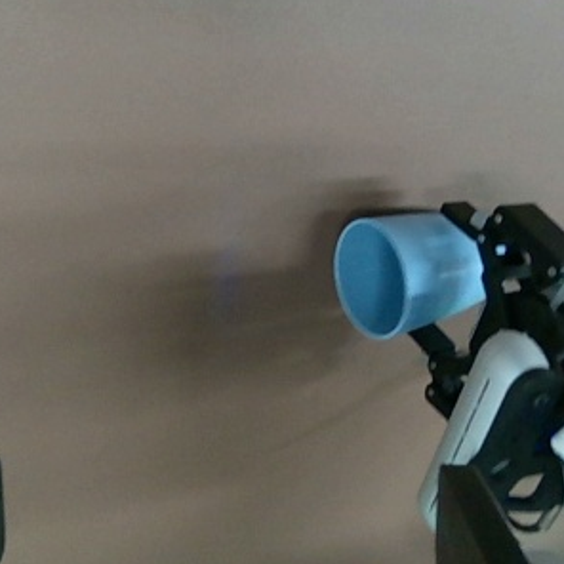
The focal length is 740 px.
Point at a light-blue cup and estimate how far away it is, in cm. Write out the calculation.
Pixel: (406, 269)
Edges: (389, 215), (425, 325)
Apparent span = sqrt((425 - 389)^2 + (325 - 215)^2) = 116 px
Actual span ≈ 7.0 cm
Depth = focal length * actual span / apparent span = 740 * 7.0 / 116 = 44.7 cm
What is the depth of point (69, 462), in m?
0.49
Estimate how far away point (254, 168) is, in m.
0.47
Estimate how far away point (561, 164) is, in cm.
56.6
